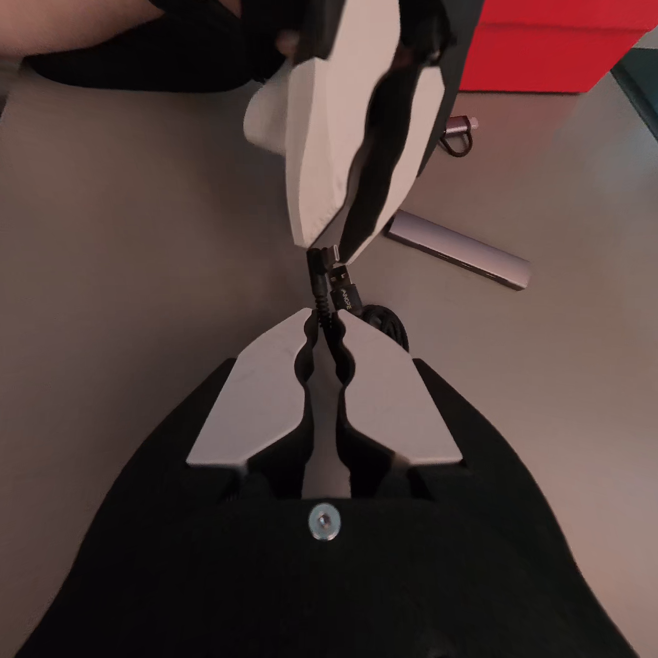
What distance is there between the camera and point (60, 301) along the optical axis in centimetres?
16.5

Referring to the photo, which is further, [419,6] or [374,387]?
[419,6]

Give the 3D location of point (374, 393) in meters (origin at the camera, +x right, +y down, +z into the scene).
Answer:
(0.014, 0.019, 0.083)

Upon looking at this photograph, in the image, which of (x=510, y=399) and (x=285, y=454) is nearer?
(x=285, y=454)

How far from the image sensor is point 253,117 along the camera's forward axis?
0.12m

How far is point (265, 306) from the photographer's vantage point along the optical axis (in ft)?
0.58

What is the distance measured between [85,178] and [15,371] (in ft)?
0.45

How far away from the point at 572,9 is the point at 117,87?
36.4 centimetres

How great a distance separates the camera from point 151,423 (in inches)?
5.83

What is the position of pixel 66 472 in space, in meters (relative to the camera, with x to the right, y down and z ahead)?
(-0.130, 0.071, 0.137)

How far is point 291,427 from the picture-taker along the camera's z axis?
0.07m

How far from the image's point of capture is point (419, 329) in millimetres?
183

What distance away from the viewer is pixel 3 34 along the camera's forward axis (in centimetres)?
19.1

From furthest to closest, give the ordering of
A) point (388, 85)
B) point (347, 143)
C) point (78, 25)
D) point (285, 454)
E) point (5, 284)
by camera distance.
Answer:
point (78, 25) → point (5, 284) → point (388, 85) → point (347, 143) → point (285, 454)

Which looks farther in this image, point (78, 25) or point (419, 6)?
point (78, 25)

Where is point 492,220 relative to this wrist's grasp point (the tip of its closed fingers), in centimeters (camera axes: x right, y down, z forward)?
(13.2, -8.0, 7.5)

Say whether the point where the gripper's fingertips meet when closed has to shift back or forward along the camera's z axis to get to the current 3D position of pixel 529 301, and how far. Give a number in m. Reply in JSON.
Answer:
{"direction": "forward", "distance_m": 0.053}

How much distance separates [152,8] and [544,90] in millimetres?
351

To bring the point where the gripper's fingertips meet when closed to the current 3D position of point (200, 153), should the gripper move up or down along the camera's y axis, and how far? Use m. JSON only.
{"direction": "up", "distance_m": 0.129}

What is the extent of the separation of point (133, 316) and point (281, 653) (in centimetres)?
17.8

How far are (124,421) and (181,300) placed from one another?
0.07m

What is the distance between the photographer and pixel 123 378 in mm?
154

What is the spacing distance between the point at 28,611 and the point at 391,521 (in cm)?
17.8

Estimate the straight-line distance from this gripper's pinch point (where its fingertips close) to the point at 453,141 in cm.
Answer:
22.1

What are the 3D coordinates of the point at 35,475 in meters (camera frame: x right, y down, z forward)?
(-0.143, 0.071, 0.135)

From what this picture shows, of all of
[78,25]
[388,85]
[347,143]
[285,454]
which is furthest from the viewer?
[78,25]

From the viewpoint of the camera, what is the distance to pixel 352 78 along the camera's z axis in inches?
3.52
